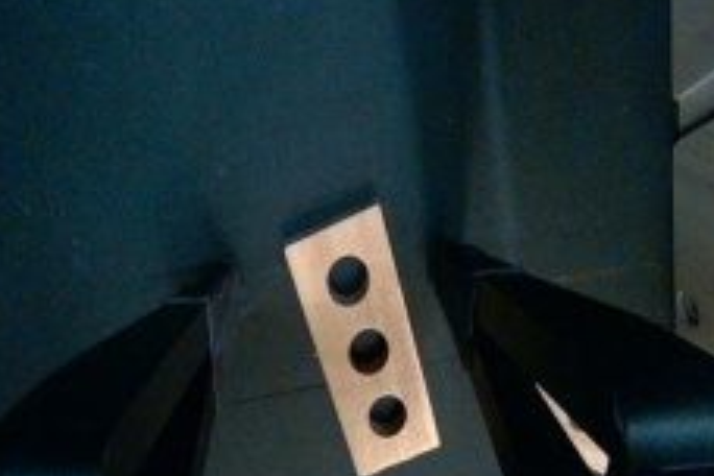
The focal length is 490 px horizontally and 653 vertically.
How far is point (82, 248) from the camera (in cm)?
14.3
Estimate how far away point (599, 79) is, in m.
0.13
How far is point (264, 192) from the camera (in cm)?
13.8
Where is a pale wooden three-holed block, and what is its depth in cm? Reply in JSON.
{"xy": [346, 277], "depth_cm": 14.6}
